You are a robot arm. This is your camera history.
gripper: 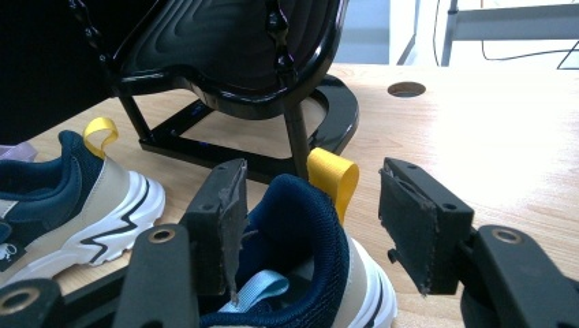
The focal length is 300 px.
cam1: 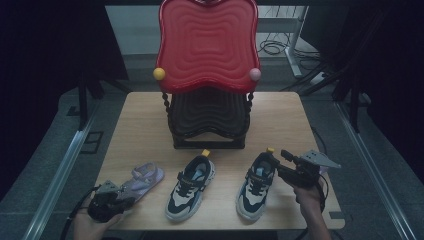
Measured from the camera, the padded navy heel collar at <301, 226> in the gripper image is 13.8 cm away.
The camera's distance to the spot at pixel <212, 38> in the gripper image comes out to 30.5 cm.
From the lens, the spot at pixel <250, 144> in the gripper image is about 36.9 cm away.
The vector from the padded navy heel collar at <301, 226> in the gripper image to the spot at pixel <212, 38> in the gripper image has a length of 24.4 cm.
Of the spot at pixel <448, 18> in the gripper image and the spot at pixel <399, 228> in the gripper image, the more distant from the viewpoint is the spot at pixel <448, 18> in the gripper image.
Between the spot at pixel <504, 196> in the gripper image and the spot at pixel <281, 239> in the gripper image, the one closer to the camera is the spot at pixel <281, 239> in the gripper image.
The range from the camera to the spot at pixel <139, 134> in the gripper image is 39.7 cm.
